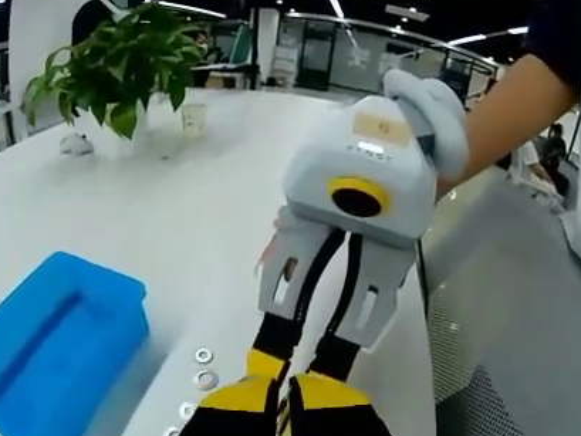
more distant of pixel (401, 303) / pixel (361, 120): Pixel (401, 303)
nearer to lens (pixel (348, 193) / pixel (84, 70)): Pixel (348, 193)
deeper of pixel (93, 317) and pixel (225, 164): Pixel (225, 164)
